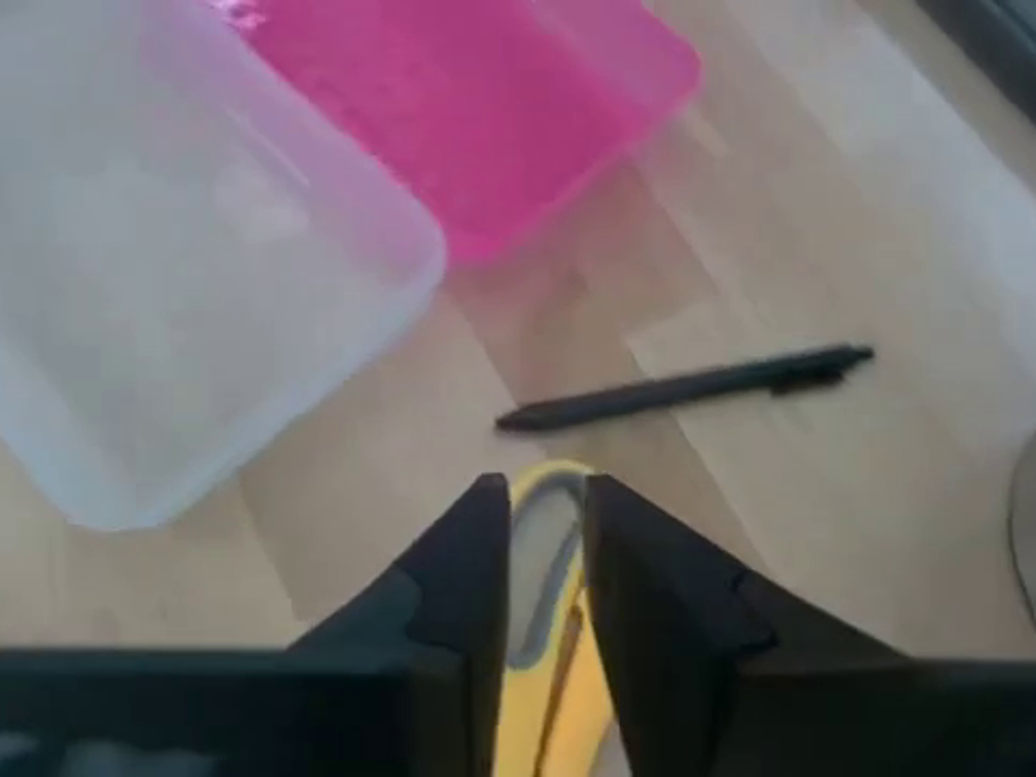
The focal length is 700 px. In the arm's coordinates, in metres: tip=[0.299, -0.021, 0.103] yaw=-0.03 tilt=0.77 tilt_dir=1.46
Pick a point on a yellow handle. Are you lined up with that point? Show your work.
Yellow handle: at (544, 583)
Where the gripper would land if lowered vertically: (483, 597)
Error right in the image: about 0.019 m
Error up in the image: about 0.005 m
Image right, in the arm's axes = (cos(yaw), sin(yaw)) = (cos(-0.03), sin(-0.03)) = (1.000, -0.030)
Image up, in the arm's axes = (-sin(yaw), cos(yaw)) = (0.030, 1.000)
Move = error right * image right + error up * image up = 0.019 * (1.000, -0.030) + 0.005 * (0.030, 1.000) = (0.019, 0.004) m
Target = tip + move = (0.299, -0.021) + (0.019, 0.004) = (0.318, -0.017) m
Distance to move = sqrt(0.019^2 + 0.004^2) = 0.019 m
Lined up (within 0.02 m)? 0.019 < 0.02, so yes
